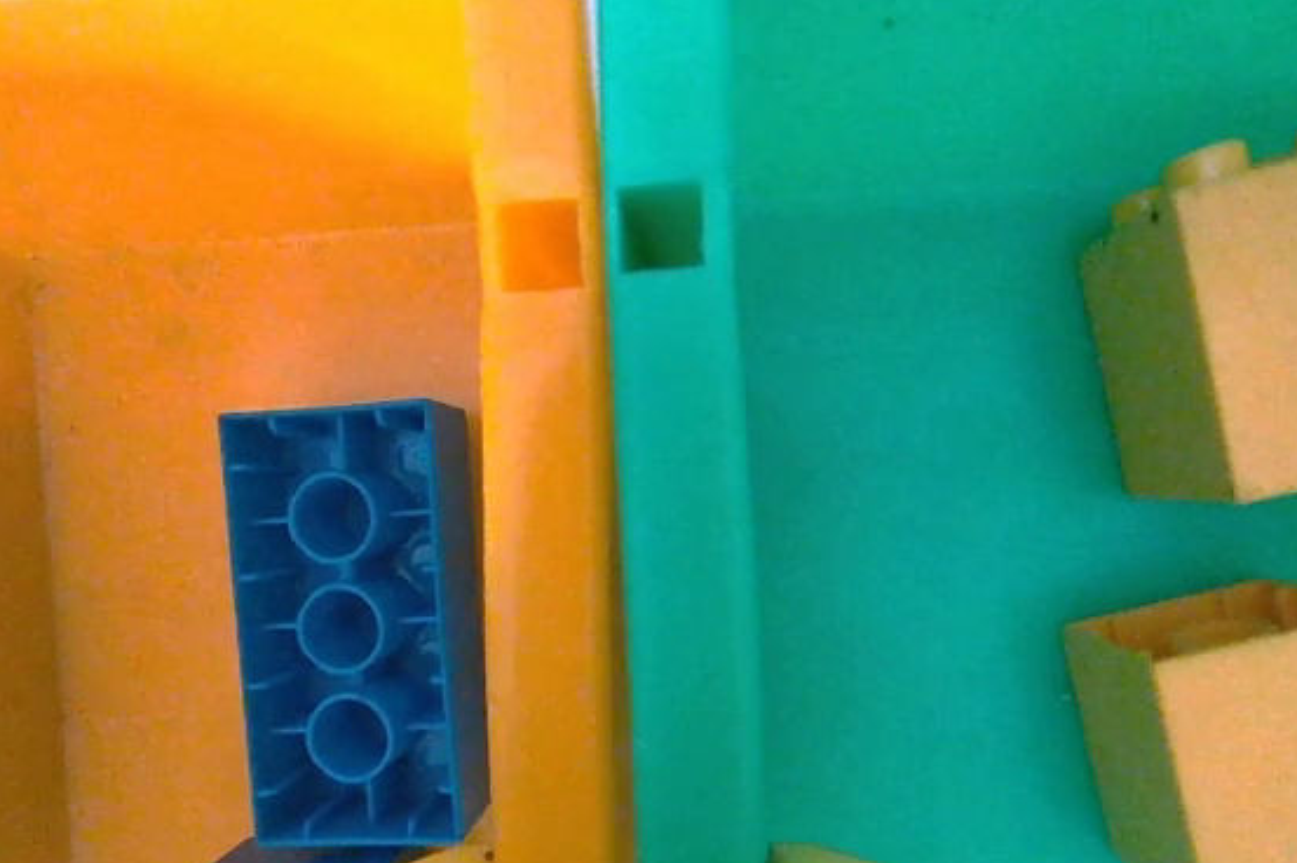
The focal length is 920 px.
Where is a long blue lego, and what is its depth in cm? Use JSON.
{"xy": [348, 500], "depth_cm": 14.1}
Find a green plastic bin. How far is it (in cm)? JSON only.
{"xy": [864, 177], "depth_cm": 13.4}
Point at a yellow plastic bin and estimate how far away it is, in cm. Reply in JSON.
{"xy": [177, 202], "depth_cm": 13.9}
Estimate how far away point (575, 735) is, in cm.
6.9
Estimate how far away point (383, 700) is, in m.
0.134
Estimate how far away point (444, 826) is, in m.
0.135
